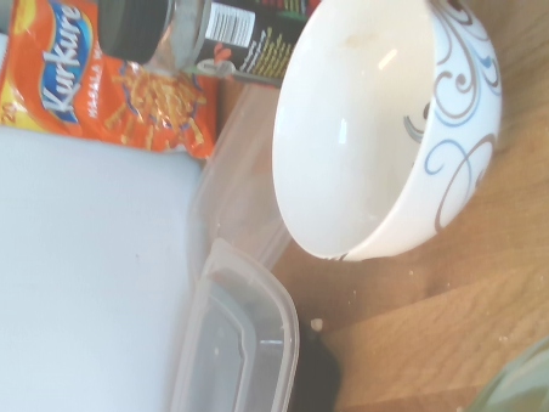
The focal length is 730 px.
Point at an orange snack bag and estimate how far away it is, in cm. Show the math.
Pixel: (58, 85)
Endpoints: (5, 57), (216, 91)
Span in pixels = √((216 − 5)² + (91 − 57)²) = 214 px
Physical span ≈ 18.8 cm
Depth = focal length × physical span / span in pixels = 730 × 18.8 / 214 = 64.1 cm
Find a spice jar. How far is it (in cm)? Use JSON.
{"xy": [239, 39], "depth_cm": 42.5}
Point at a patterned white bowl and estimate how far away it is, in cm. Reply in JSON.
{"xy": [388, 127], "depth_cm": 41.8}
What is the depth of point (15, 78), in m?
0.649
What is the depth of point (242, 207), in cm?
60.9
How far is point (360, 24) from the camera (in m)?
0.392
